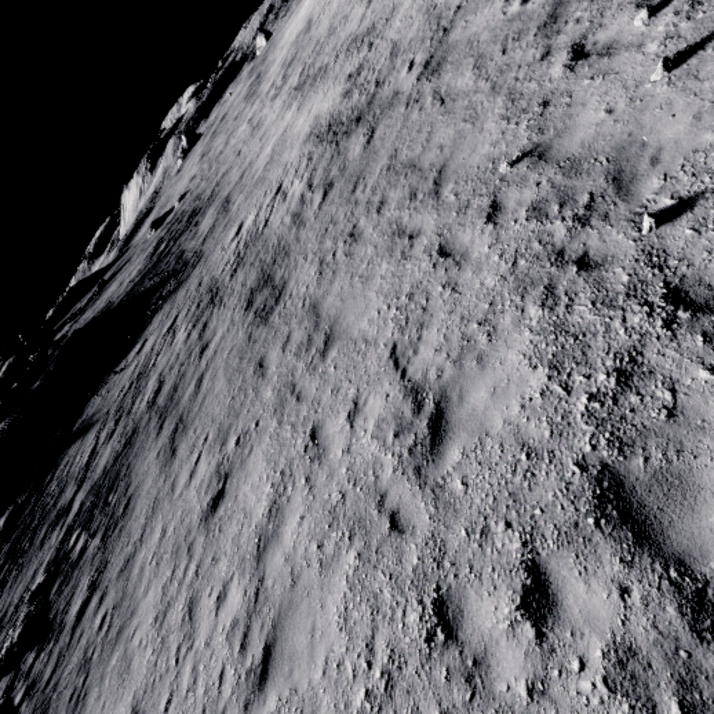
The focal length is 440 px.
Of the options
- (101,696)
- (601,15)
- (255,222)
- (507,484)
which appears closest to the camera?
(507,484)

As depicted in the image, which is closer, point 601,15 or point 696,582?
point 696,582

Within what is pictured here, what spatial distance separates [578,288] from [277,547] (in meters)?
5.99

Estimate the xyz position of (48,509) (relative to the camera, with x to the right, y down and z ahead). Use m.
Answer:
(-13.51, 6.68, 18.61)

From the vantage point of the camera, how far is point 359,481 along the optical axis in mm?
6703

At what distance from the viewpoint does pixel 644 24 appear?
722 cm

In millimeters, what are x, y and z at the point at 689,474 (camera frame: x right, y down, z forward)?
(2832, 1011, 3865)

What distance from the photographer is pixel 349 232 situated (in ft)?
38.3

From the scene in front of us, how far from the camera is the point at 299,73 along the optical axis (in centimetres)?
3463

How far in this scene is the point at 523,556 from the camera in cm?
447

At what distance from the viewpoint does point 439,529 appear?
530 cm

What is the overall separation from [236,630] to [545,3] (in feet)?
45.4

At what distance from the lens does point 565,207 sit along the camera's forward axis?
6.47 meters

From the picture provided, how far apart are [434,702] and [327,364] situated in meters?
5.97

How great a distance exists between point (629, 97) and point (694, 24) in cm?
116

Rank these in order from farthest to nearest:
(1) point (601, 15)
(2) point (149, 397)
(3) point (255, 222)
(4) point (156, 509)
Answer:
(3) point (255, 222) → (2) point (149, 397) → (4) point (156, 509) → (1) point (601, 15)

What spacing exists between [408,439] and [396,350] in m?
1.82

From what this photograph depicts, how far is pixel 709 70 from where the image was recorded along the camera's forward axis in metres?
5.87

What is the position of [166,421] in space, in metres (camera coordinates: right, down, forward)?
(-6.46, 2.17, 14.57)

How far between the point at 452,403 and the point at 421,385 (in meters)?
0.76

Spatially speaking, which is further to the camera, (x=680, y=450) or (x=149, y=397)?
(x=149, y=397)

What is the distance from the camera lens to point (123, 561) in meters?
11.4

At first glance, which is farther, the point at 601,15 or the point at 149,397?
the point at 149,397
